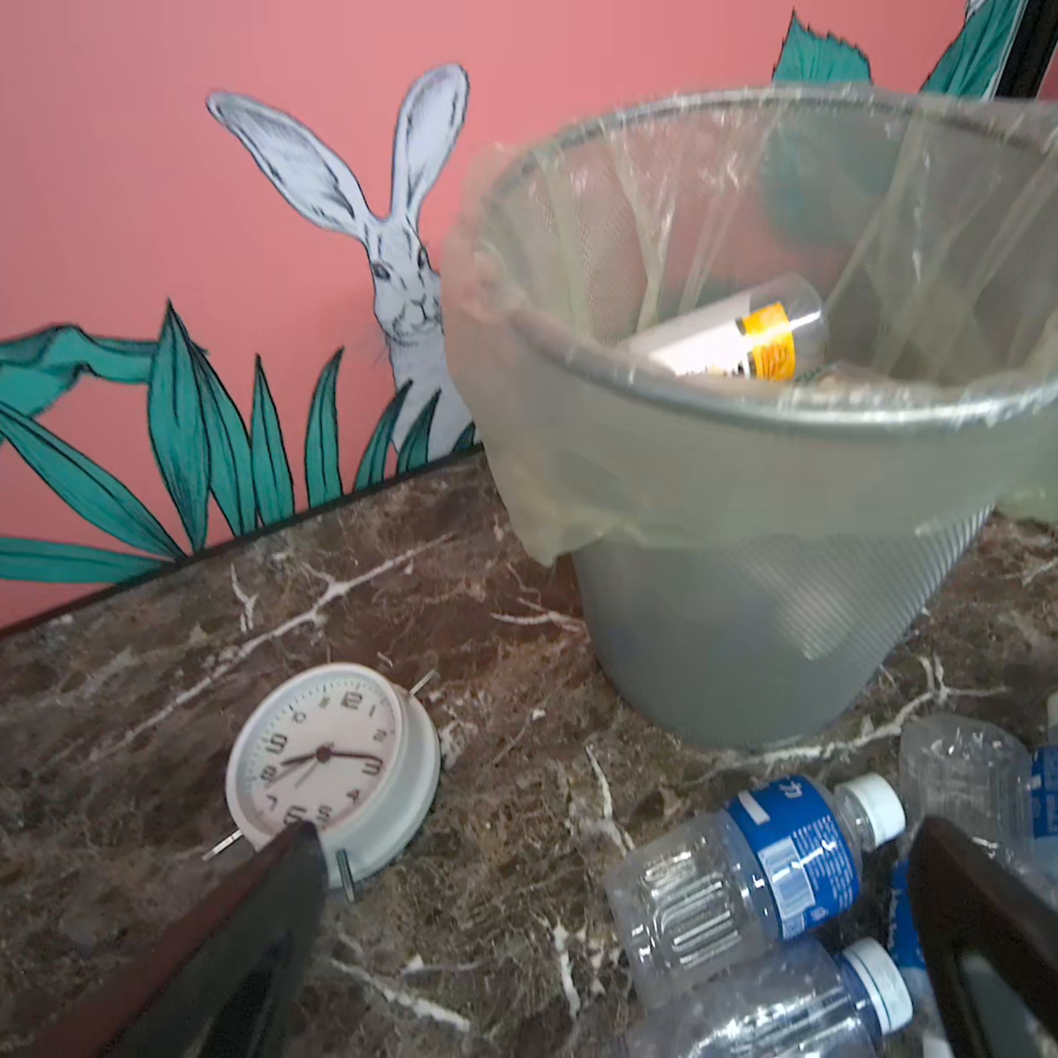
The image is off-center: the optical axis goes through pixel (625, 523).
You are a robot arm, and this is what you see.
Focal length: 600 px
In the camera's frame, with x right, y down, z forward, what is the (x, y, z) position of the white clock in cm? (-16.3, 13.3, 35.5)
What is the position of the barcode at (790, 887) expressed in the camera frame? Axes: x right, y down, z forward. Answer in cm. (8.5, 16.9, 28.4)
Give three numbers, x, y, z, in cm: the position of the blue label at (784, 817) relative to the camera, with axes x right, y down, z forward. (8.7, 14.5, 29.9)
